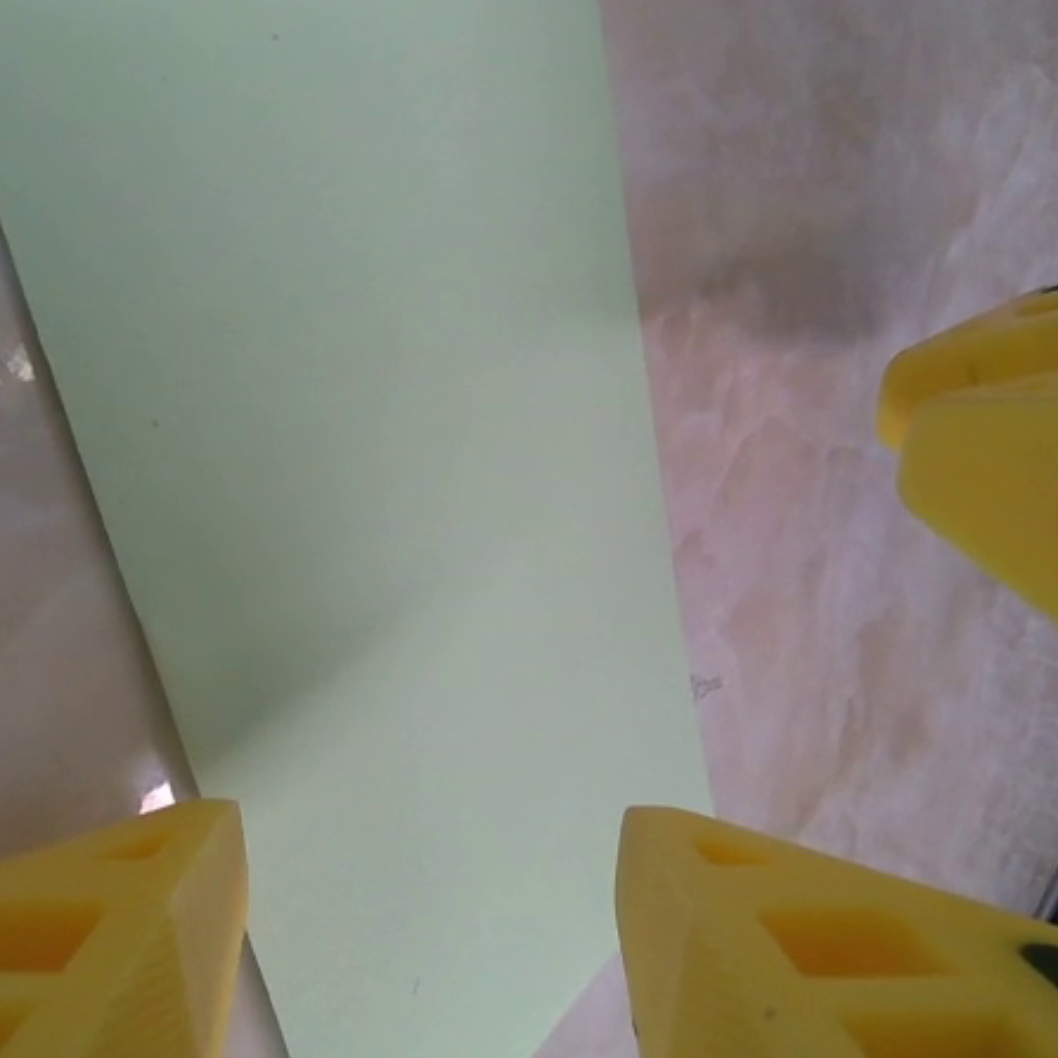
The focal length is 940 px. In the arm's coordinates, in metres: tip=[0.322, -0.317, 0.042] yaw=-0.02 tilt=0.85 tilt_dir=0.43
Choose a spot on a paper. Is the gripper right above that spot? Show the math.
Paper: at (346, 405)
Going straight down, the gripper lands at: (280, 774)
Offset right in the image ≈ 0.010 m
Offset up in the image ≈ 0.043 m
Image right, in the arm's axes = (cos(yaw), sin(yaw)) = (cos(-0.02), sin(-0.02)) = (1.000, -0.020)
Image up, in the arm's axes = (-sin(yaw), cos(yaw)) = (0.020, 1.000)
Move = offset right × image right + offset up × image up = 0.010 × (1.000, -0.020) + 0.043 × (0.020, 1.000) = (0.011, 0.043) m
New position = tip + move = (0.322, -0.317) + (0.011, 0.043) = (0.333, -0.274) m
Distance to move = √(0.011² + 0.043²) = 0.044 m
Lined up (within 0.02 m)? 0.044 ≥ 0.02, so no
